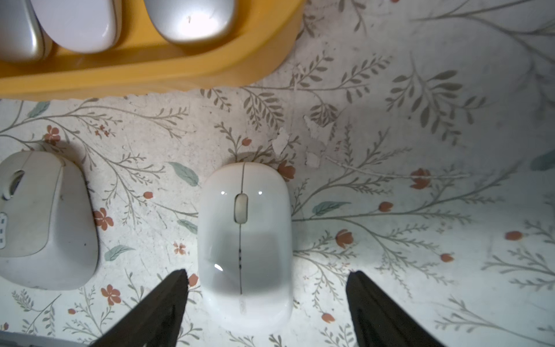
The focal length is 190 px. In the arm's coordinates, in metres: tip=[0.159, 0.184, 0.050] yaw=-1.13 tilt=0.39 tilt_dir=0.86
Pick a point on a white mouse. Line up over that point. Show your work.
White mouse: pixel (49, 241)
Going straight down, the gripper lands at: (275, 260)
Error right in the picture ≈ -0.154 m
Error up in the picture ≈ -0.001 m
Picture right, in the arm's axes = (cos(yaw), sin(yaw)) = (cos(-1.13), sin(-1.13)) = (0.427, -0.904)
Picture up, in the arm's axes = (-sin(yaw), cos(yaw)) = (0.904, 0.427)
Move = error right * picture right + error up * picture up = -0.154 * (0.427, -0.904) + (-0.001) * (0.904, 0.427) = (-0.067, 0.139) m
Target = tip + move = (0.159, 0.184) + (-0.067, 0.139) = (0.092, 0.323) m
Distance to move = sqrt((-0.067)^2 + 0.139^2) = 0.154 m
Lined up to begin with (within 0.02 m)? 0.154 >= 0.02, so no
